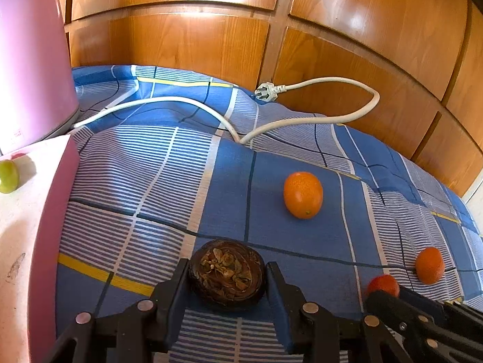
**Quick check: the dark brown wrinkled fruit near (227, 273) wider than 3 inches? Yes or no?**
no

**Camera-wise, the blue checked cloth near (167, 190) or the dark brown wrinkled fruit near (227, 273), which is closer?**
dark brown wrinkled fruit

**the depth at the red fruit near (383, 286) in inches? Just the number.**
4.4

